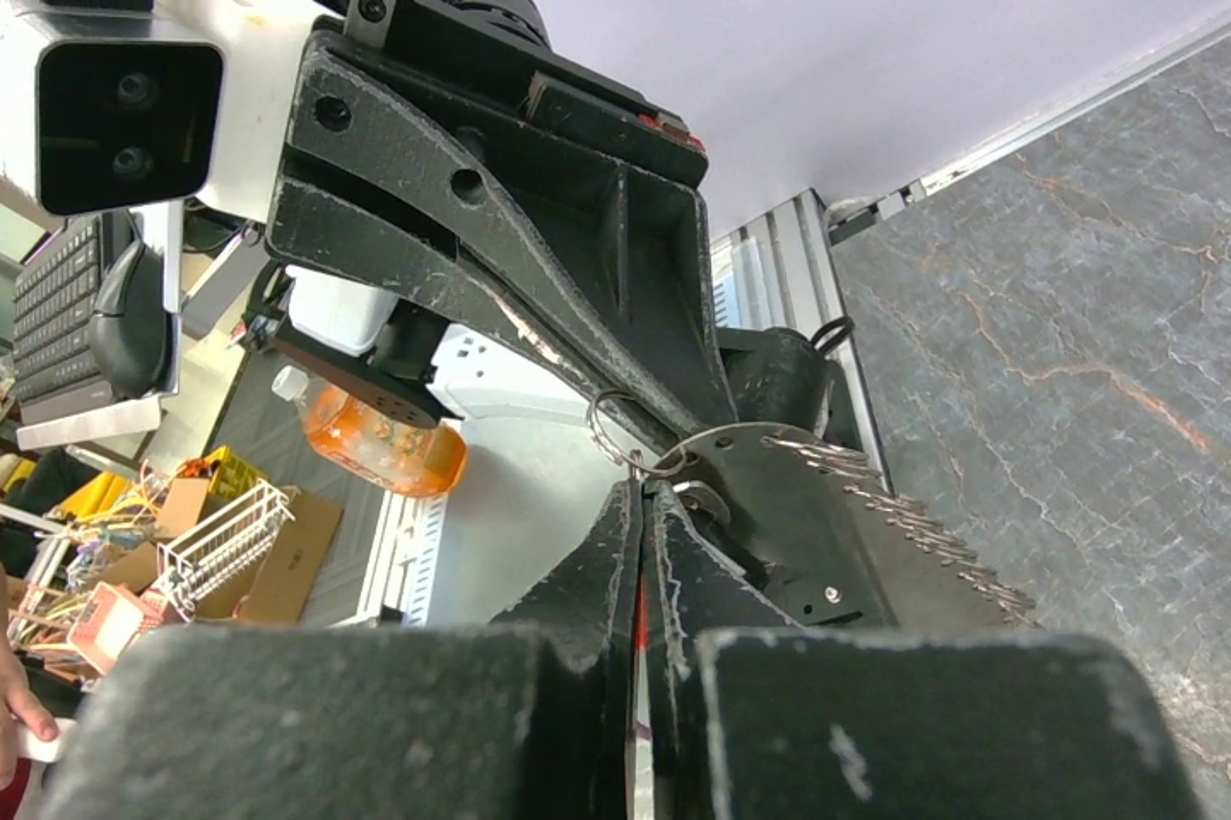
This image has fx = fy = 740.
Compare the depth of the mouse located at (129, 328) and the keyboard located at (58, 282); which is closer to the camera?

the mouse

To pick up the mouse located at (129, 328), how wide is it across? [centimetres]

4.8cm

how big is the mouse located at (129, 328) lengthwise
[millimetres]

97mm

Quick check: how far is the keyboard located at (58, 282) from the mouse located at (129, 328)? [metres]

0.190m

